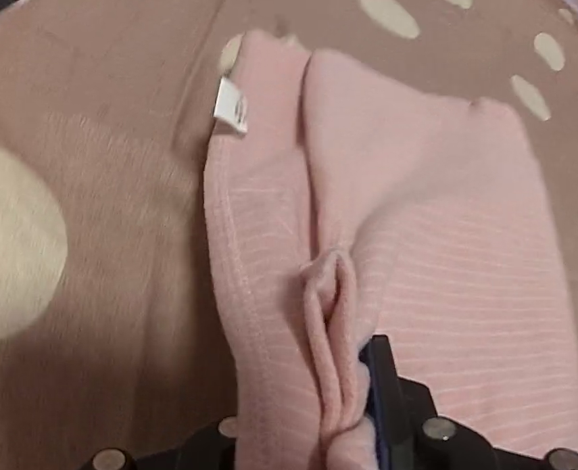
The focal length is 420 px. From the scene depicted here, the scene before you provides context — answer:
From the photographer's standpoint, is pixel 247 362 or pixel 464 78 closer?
pixel 247 362

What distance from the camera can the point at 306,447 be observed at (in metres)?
0.080

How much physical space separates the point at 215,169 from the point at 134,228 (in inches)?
1.55

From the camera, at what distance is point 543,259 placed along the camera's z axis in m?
0.187

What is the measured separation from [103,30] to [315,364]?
0.210 metres

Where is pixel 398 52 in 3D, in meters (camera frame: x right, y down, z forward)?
(0.086, -0.151, 0.308)

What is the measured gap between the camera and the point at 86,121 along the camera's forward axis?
16.6 centimetres

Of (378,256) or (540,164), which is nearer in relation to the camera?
(378,256)

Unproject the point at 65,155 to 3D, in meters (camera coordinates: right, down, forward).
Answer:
(-0.095, -0.033, 0.154)

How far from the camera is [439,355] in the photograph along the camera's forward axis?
5.35 inches

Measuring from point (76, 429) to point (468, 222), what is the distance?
0.180m

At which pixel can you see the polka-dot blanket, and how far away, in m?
[1,87], 0.153 m

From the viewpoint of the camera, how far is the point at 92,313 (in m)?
0.131

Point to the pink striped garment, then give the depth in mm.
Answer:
(427, 222), 166 mm

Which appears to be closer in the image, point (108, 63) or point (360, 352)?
point (360, 352)

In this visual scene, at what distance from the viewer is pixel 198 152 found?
0.597ft

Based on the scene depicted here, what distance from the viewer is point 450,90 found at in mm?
315

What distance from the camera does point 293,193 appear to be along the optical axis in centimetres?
15.1

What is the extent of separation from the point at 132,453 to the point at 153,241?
78mm
